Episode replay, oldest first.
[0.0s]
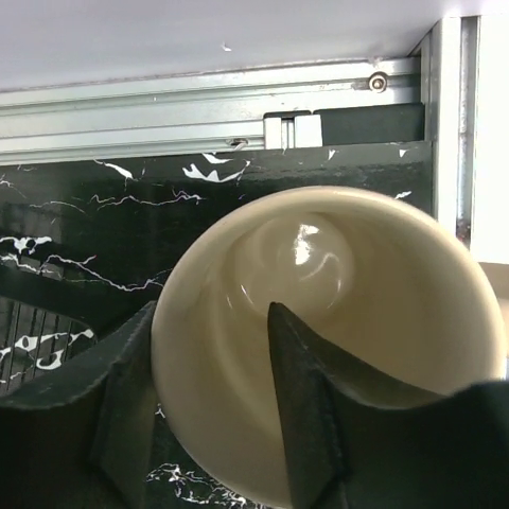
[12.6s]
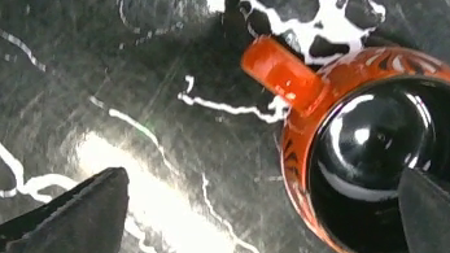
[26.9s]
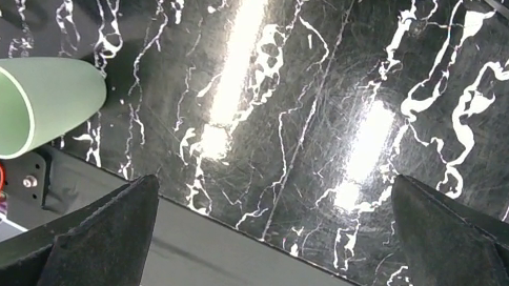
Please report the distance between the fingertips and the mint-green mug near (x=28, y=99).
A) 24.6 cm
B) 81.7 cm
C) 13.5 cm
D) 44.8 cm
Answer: A
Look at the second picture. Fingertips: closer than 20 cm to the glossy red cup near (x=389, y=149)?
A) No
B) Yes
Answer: B
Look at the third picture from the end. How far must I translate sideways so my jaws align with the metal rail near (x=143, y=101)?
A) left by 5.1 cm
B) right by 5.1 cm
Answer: A
